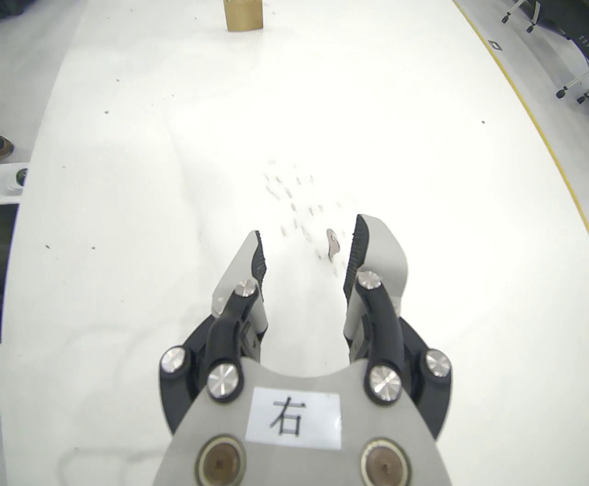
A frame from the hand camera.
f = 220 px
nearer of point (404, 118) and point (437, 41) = point (404, 118)
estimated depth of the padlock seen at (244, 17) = 24.8 cm
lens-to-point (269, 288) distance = 17.1 cm
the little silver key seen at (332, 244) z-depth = 18.6 cm
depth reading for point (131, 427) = 13.4 cm
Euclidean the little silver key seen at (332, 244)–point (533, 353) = 20.2 cm
